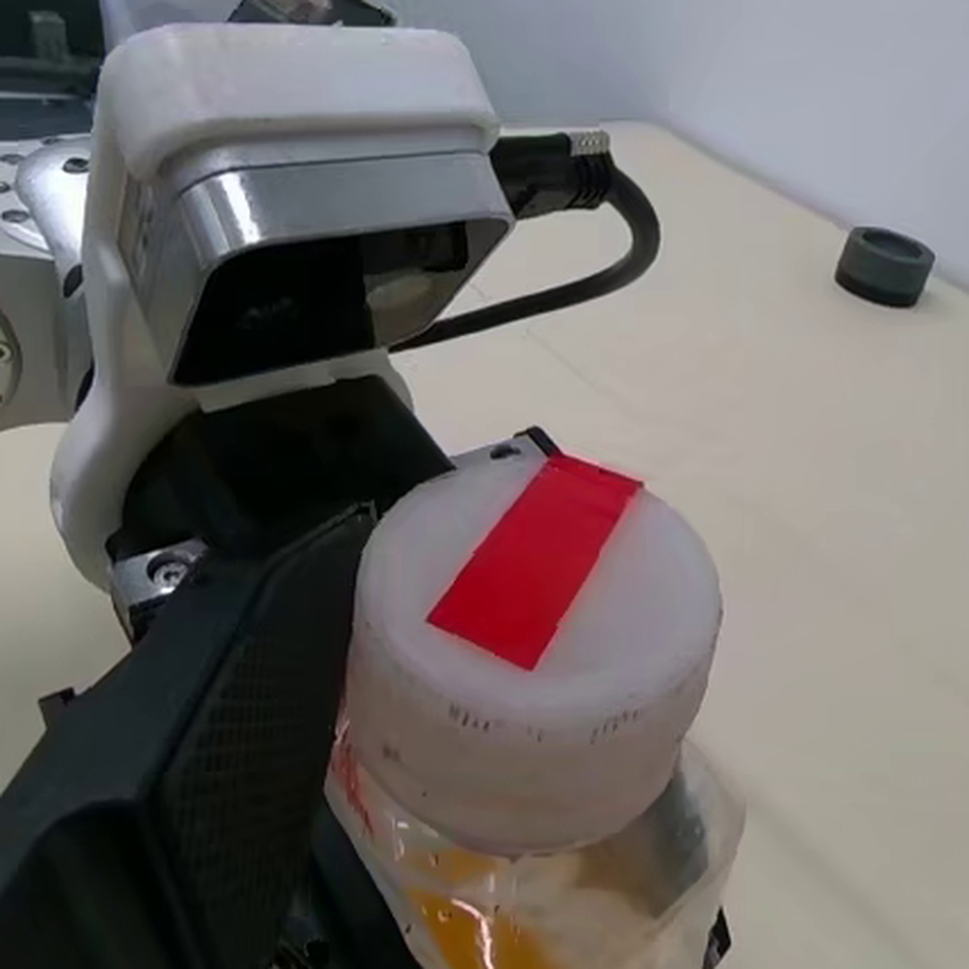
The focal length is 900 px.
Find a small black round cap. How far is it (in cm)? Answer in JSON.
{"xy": [883, 268], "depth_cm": 65.2}
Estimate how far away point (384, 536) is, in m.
0.10
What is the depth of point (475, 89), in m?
0.12
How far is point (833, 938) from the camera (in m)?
0.25
